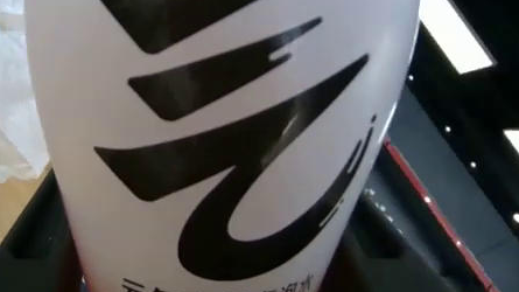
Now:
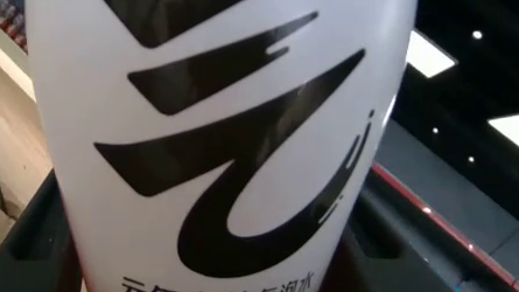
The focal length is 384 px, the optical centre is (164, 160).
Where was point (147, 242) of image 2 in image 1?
moved
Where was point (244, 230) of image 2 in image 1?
moved
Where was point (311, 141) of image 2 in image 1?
moved
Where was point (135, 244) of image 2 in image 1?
moved
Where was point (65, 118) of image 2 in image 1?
moved
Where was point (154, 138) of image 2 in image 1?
moved
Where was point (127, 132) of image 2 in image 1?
moved
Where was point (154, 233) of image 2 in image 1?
moved
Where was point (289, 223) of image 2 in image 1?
on the gripper
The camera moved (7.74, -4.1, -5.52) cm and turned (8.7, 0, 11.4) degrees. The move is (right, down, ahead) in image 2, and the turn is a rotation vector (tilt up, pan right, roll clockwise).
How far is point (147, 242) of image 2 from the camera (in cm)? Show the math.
Same point in image 1: it moved, so can't triangulate
Estimated depth ≈ 6.9 cm
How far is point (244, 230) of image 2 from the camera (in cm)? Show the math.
Same point in image 1: it moved, so can't triangulate
Estimated depth ≈ 6.5 cm
